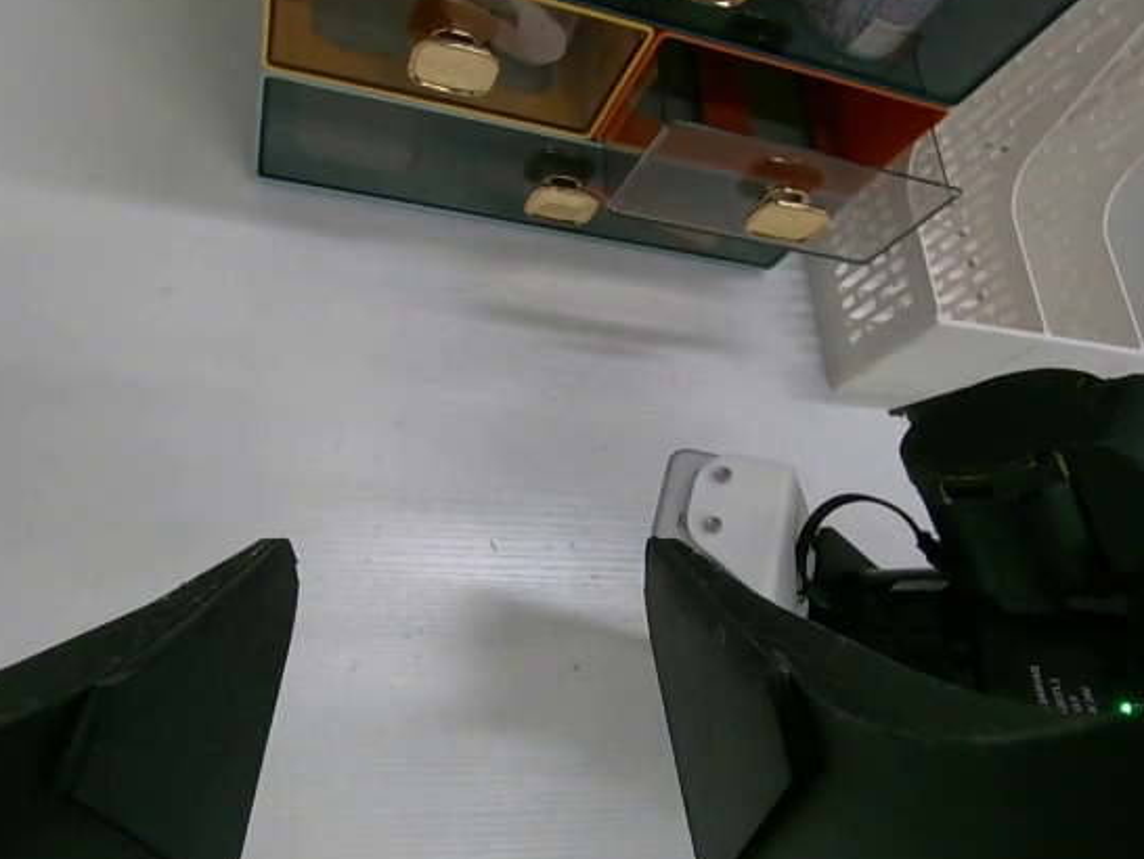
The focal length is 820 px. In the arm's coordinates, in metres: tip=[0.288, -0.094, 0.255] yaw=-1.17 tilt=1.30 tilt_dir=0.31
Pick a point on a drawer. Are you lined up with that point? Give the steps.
Drawer: at (409, 30)
Where the gripper would land if lowered vertically: (316, 706)
Gap right in the image ≈ 0.005 m
Gap up in the image ≈ 0.267 m
Image right, in the arm's axes = (cos(yaw), sin(yaw)) = (cos(-1.17), sin(-1.17)) = (0.390, -0.921)
Image up, in the arm's axes = (-sin(yaw), cos(yaw)) = (0.921, 0.390)
Move = gap right * image right + gap up * image up = 0.005 * (0.390, -0.921) + 0.267 * (0.921, 0.390) = (0.248, 0.100) m
Goal = tip + move = (0.288, -0.094) + (0.248, 0.100) = (0.536, 0.006) m
Distance to move = sqrt(0.248^2 + 0.100^2) = 0.267 m
Lined up (within 0.02 m)? 0.267 >= 0.02, so no
